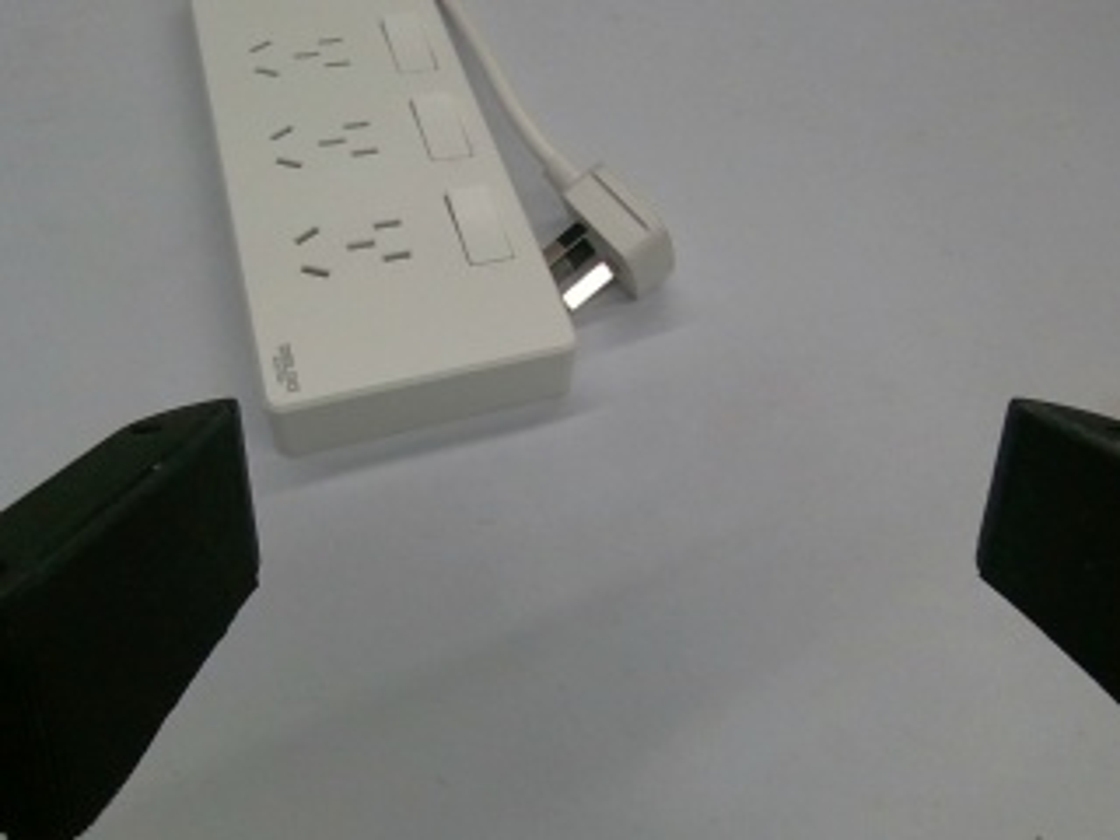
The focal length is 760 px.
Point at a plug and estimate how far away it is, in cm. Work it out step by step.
Position in the image: (614, 246)
Edge pixels: (578, 177), (627, 293)
Apparent size = √((627 - 578)² + (293 - 177)²) = 126 px
Real size ≈ 3.9 cm
Distance from the camera = focal length × real size / apparent size = 760 × 3.9 / 126 = 23.5 cm
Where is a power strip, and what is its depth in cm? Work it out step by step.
Position in the image: (404, 306)
Edge pixels: (237, 229), (508, 179)
Apparent size = √((508 - 237)² + (229 - 179)²) = 276 px
Real size ≈ 8.3 cm
Distance from the camera = focal length × real size / apparent size = 760 × 8.3 / 276 = 22.9 cm
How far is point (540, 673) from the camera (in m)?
0.189
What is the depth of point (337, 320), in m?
0.205
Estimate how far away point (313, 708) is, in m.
0.179
